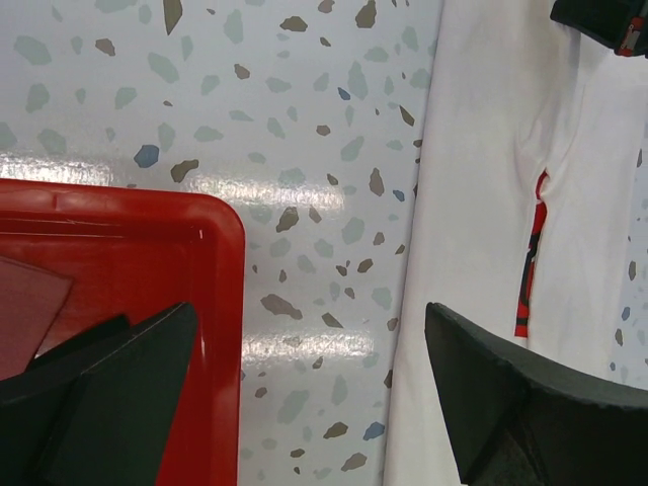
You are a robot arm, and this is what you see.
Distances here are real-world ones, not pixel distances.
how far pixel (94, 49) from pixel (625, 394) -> About 11.1 inches, straight-line.
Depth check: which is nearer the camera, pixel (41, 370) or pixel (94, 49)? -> Pixel (41, 370) is nearer the lens.
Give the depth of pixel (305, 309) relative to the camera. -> Depth: 10.9 inches.
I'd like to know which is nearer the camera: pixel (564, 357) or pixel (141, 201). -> Pixel (141, 201).
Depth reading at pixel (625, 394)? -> Maybe 2.6 inches.
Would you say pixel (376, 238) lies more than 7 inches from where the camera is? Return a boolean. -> True
